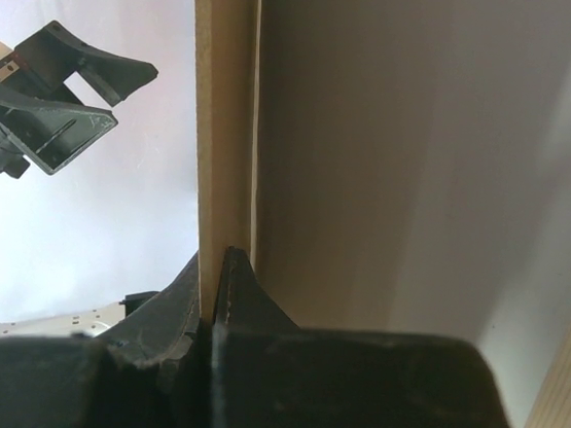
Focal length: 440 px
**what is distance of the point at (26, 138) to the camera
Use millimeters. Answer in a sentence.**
The depth of the point at (26, 138) is 347 mm.

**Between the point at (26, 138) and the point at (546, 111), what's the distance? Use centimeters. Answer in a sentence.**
The straight-line distance between the point at (26, 138) and the point at (546, 111) is 36.5 cm.

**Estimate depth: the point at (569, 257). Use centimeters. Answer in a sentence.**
Measured from the camera, the point at (569, 257) is 12.8 cm away.

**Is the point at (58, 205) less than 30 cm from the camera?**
no

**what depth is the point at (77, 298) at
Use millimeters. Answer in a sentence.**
The range from the camera to the point at (77, 298) is 918 mm.

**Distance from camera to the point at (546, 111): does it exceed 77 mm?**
yes

